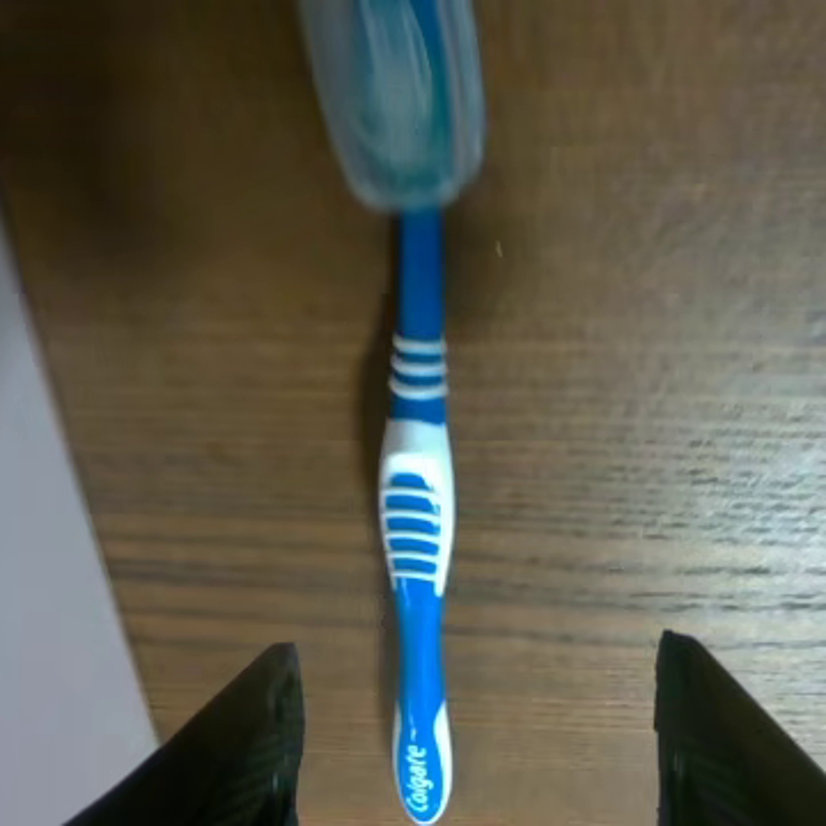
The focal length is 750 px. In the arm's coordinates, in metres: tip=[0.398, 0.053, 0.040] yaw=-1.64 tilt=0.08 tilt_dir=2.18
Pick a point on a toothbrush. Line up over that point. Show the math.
Toothbrush: at (416, 469)
Where the gripper would land: (469, 475)
Error right in the image: about -0.009 m
Error up in the image: about 0.004 m
Image right, in the arm's axes = (cos(yaw), sin(yaw)) = (cos(-1.64), sin(-1.64)) = (-0.069, -0.998)
Image up, in the arm's axes = (-sin(yaw), cos(yaw)) = (0.998, -0.069)
Move = error right * image right + error up * image up = -0.009 * (-0.069, -0.998) + 0.004 * (0.998, -0.069) = (0.005, 0.009) m
Target = tip + move = (0.398, 0.053) + (0.005, 0.009) = (0.403, 0.062) m
Length of the move = sqrt(0.005^2 + 0.009^2) = 0.010 m
Lined up already (within 0.02 m)? 0.010 < 0.02, so yes
